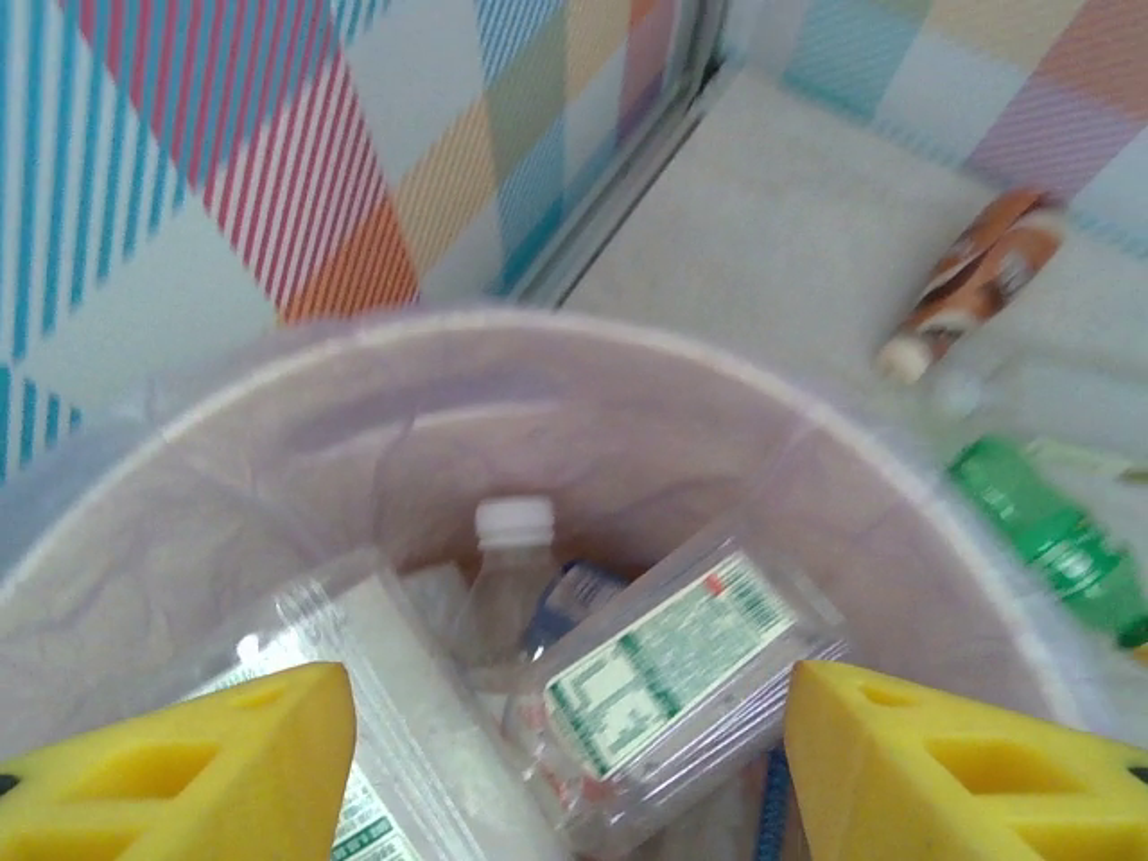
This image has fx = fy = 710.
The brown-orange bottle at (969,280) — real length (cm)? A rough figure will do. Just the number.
17
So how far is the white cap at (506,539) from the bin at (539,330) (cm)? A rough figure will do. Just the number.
12
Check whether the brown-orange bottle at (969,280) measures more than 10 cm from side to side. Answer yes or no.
no
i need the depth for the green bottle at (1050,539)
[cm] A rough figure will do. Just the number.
41
